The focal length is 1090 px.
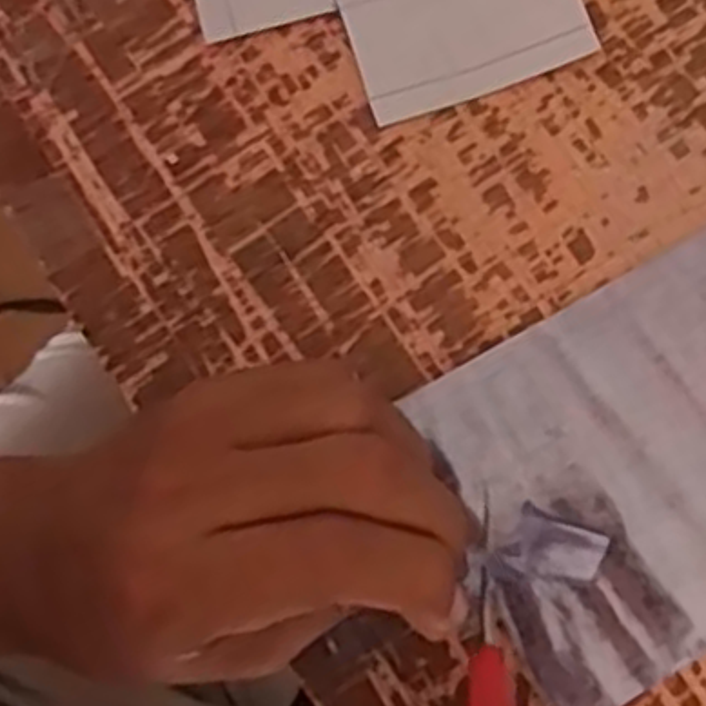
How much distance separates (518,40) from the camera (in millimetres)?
355

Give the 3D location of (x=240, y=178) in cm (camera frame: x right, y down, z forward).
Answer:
(-3.6, -5.8, 36.6)

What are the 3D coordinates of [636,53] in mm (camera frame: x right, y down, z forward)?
(95, -101, 351)

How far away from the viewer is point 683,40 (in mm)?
349

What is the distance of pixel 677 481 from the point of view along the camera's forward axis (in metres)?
0.321

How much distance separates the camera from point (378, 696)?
330mm

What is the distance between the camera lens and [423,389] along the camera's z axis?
0.339 metres

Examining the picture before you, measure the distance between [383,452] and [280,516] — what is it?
2.7cm

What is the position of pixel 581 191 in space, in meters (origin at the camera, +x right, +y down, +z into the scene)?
(0.074, -0.052, 0.345)

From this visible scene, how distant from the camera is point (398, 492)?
0.262 m

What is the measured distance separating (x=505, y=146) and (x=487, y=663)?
0.162m

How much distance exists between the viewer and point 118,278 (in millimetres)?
367

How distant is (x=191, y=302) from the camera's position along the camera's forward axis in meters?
0.362

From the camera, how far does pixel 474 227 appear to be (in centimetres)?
35.0

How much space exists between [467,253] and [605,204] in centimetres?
4.8
